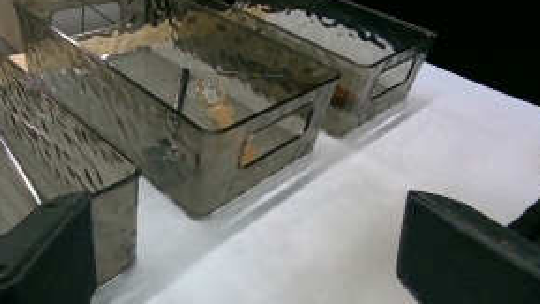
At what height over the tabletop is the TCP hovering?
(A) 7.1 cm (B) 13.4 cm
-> B
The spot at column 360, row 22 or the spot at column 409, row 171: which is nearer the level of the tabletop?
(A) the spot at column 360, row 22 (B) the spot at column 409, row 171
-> B
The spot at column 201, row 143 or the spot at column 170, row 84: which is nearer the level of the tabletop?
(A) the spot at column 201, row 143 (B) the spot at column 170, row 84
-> B
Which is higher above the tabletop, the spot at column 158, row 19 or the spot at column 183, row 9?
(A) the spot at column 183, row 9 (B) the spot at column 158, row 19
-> A
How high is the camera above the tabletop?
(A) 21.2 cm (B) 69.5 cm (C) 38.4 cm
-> A
